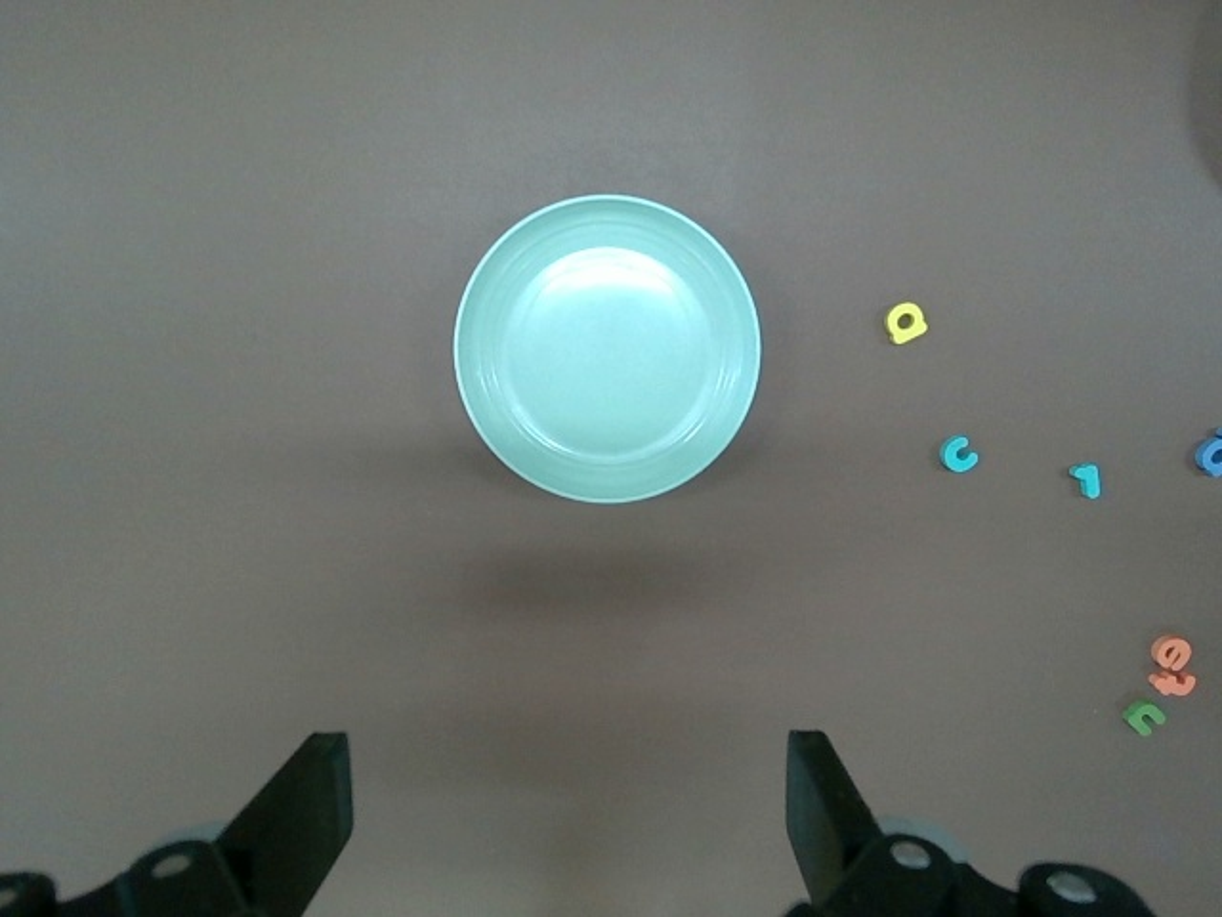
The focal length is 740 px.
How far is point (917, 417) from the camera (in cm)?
51.8
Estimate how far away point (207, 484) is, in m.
0.515
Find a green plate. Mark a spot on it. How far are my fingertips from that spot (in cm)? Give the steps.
Where the fingertips would meet: at (570, 746), depth ≈ 16.4 cm
Green plate: at (608, 325), depth ≈ 49.4 cm
Forward = object depth - fingertip depth = 49.4 - 16.4 = 33.0 cm
Right of the fingertips ≈ 0.4 cm
Down from the fingertips ≈ -15.6 cm
Total distance = √(forward² + right² + down²) = √(33.0² + 0.4² + (-15.6)²) = 36.5 cm
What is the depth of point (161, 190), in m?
0.473
